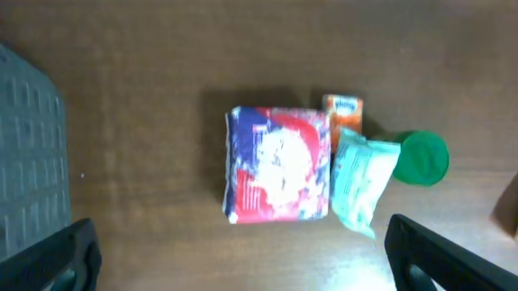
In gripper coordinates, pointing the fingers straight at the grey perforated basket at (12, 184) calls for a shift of 187 mm left and 70 mm down.
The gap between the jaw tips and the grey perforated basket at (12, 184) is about 232 mm.
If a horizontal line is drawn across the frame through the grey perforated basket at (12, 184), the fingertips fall below it.
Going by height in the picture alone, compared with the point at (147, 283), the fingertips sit higher.
